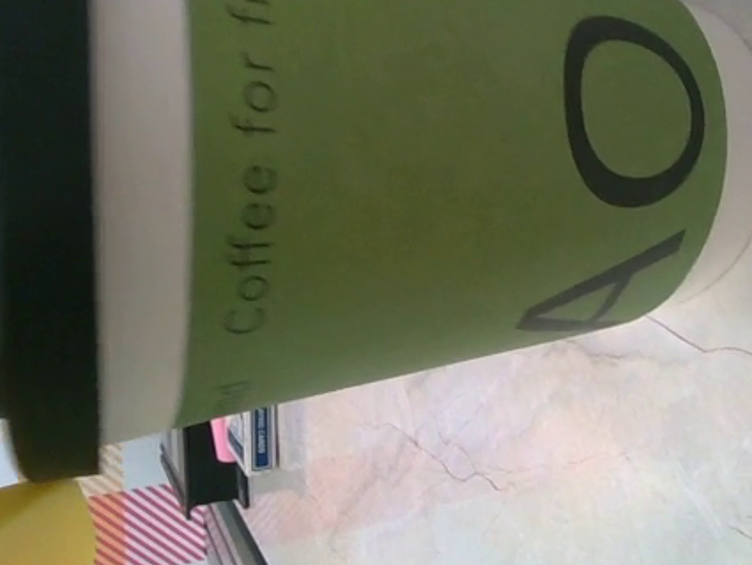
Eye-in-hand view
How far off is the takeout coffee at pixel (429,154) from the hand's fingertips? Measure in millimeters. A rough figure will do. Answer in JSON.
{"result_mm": 48}
